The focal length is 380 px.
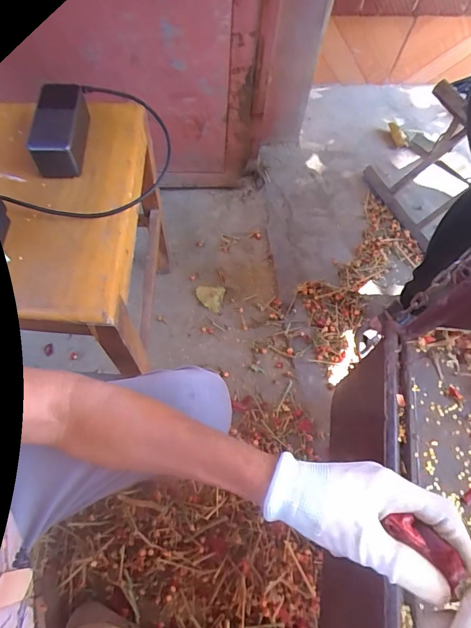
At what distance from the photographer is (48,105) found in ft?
1.626

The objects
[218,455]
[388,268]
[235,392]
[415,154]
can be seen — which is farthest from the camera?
[415,154]

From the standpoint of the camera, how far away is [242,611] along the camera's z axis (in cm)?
62.6

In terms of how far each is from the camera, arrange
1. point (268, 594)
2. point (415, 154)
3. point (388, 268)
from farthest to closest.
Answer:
point (415, 154) → point (388, 268) → point (268, 594)

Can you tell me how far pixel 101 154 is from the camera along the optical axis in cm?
52.2

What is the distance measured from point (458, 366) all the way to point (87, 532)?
64.3 centimetres

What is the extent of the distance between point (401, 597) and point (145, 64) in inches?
33.79

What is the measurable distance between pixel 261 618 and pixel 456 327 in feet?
1.893

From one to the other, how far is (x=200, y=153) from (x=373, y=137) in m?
0.499

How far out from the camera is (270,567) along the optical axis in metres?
0.649

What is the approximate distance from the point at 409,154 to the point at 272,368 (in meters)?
0.716

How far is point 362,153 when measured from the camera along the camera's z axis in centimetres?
105.4

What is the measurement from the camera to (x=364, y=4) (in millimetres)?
898

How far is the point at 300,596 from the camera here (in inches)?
25.07

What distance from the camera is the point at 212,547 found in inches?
26.61

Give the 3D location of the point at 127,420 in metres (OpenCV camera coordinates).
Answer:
(-0.094, 0.093, 0.330)

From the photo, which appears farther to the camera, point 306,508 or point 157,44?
point 157,44

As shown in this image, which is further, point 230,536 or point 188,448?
point 230,536

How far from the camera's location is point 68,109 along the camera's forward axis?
1.615 feet

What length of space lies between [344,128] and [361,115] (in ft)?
0.277

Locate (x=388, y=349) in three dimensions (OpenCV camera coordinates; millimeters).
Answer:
(166, 38, 411)

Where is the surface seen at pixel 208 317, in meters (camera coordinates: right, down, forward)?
(-0.064, 0.007, 0.886)

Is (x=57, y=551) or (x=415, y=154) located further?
(x=415, y=154)
